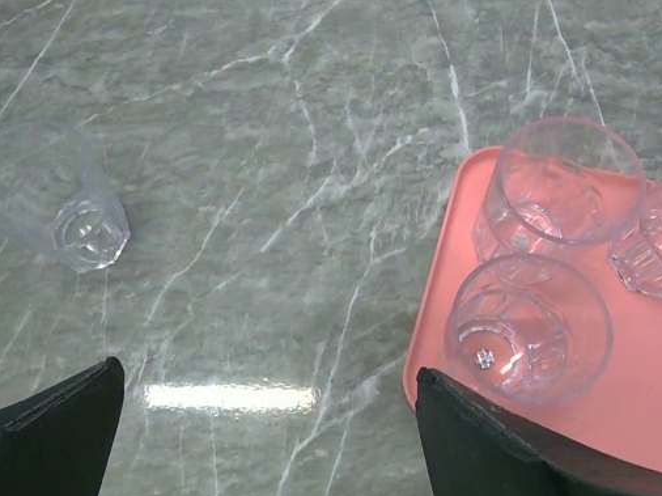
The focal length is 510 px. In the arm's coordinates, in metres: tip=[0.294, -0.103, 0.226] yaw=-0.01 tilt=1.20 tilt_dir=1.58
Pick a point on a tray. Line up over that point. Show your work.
Tray: pixel (644, 416)
Where the gripper would land: (293, 439)
Offset right in the picture ≈ 0.234 m
Offset up in the picture ≈ 0.016 m
Picture right, in the arm's axes = (cos(yaw), sin(yaw)) = (cos(-0.01), sin(-0.01)) = (1.000, -0.010)
Picture up, in the arm's axes = (-sin(yaw), cos(yaw)) = (0.010, 1.000)
Move = offset right × picture right + offset up × picture up = 0.234 × (1.000, -0.010) + 0.016 × (0.010, 1.000) = (0.234, 0.014) m
Target = tip + move = (0.294, -0.103) + (0.234, 0.014) = (0.528, -0.089) m
Length of the move = √(0.234² + 0.014²) = 0.234 m
Lined up before moving (within 0.02 m)? 0.234 ≥ 0.02, so no
